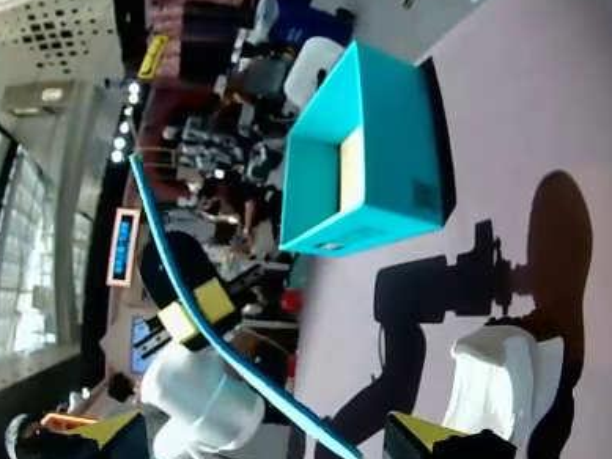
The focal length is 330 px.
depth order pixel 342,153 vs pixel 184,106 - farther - pixel 184,106
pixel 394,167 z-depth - 44.3 cm
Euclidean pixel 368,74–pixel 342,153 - 35.9 cm
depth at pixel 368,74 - 47.3 cm
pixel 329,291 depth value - 80.2 cm
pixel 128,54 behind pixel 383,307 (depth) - 451.7 cm
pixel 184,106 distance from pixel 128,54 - 163.4 cm
